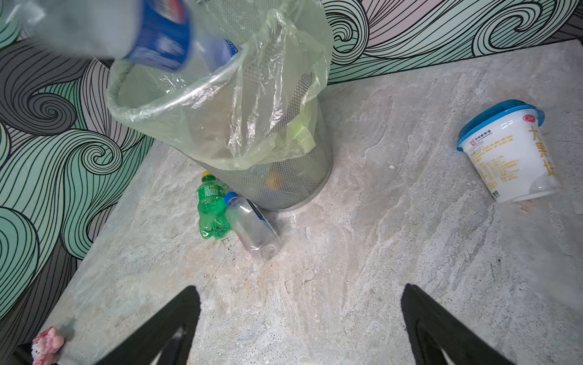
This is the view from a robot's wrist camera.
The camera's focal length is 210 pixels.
**Straight-line distance, gripper fingertips to the green bottle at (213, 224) (m)? Number only.**
0.359

